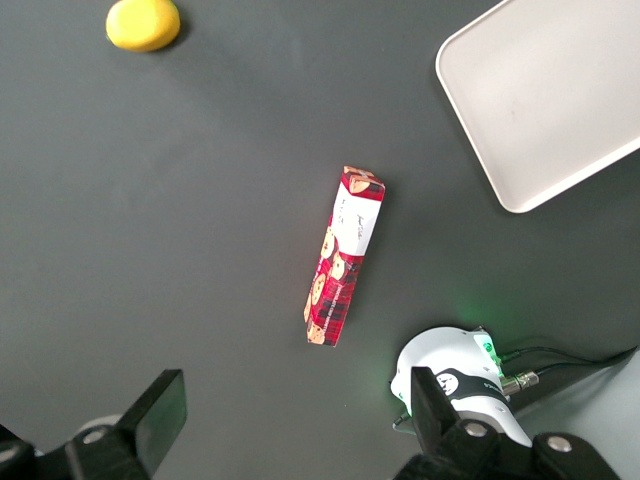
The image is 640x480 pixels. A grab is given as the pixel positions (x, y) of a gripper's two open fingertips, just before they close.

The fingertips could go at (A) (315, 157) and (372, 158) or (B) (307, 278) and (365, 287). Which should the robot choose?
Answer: B

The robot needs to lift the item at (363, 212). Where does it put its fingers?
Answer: [[321, 246], [371, 266]]

